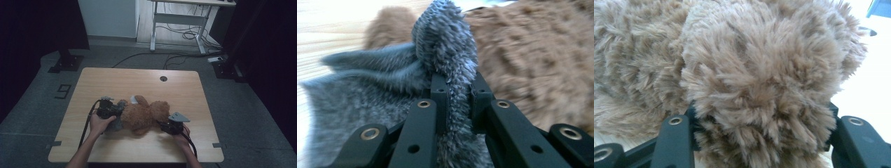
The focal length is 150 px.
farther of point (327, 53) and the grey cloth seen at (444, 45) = point (327, 53)
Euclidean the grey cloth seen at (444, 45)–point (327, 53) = 121 mm
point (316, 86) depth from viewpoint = 116 mm
